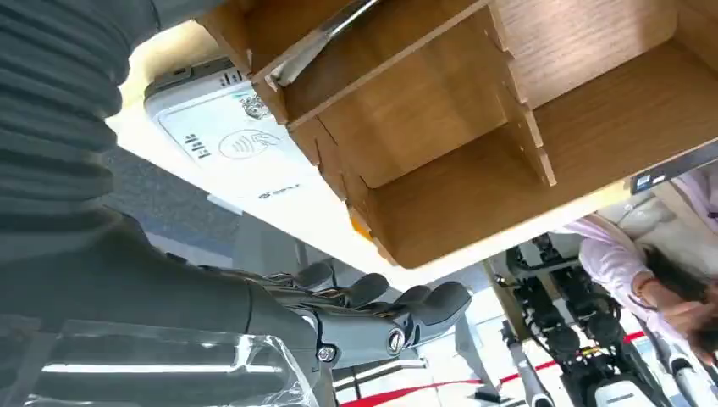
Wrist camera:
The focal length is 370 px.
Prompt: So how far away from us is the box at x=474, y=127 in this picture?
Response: About 23.4 centimetres.

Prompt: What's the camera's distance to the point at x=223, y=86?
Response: About 21.5 centimetres.

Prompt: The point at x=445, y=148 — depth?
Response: About 24.3 centimetres.

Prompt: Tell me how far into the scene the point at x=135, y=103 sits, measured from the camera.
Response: About 23.4 centimetres.

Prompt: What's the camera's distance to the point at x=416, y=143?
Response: About 23.9 centimetres.

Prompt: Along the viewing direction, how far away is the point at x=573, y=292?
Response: About 175.2 centimetres.

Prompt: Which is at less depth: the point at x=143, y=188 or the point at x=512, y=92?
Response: The point at x=512, y=92.

